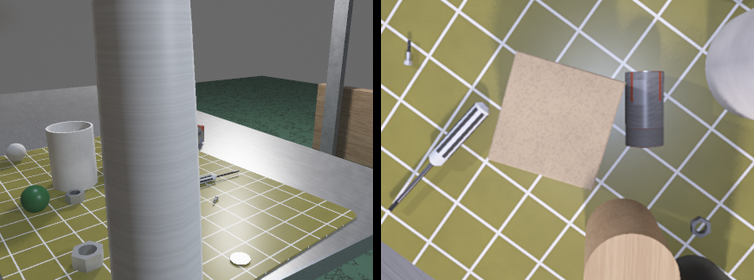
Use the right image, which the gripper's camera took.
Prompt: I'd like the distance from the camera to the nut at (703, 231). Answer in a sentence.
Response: In this image, the depth of the nut at (703, 231) is roughly 13 in.

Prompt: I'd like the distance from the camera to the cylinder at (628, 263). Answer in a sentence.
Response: In this image, the depth of the cylinder at (628, 263) is roughly 10 in.

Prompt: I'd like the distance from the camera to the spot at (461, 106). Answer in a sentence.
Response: In this image, the depth of the spot at (461, 106) is roughly 13 in.

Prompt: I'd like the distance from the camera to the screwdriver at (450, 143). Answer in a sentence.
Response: In this image, the depth of the screwdriver at (450, 143) is roughly 13 in.

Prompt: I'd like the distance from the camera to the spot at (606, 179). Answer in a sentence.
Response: In this image, the depth of the spot at (606, 179) is roughly 13 in.

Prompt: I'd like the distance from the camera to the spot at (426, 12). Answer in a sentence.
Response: In this image, the depth of the spot at (426, 12) is roughly 13 in.

